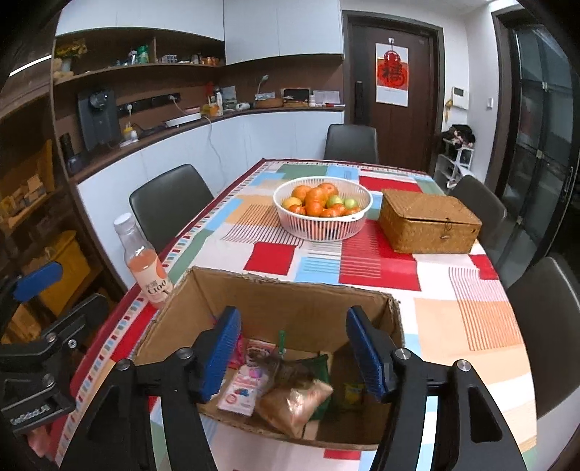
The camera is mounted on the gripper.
From the lens, the point at x=369, y=82 is about 1631 mm away.
Of the desk @ x=471, y=326 and the open cardboard box @ x=290, y=300, the camera is closer to the open cardboard box.
The camera is separated from the point at x=416, y=421 by 42 mm.
Ranking the bottle @ x=143, y=261 and the point at x=148, y=226 by depth, the farther comes out as the point at x=148, y=226.
Relative to the camera, the point at x=378, y=376 sits at a depth of 67 mm.
The point at x=264, y=382 is at a depth of 236 mm.
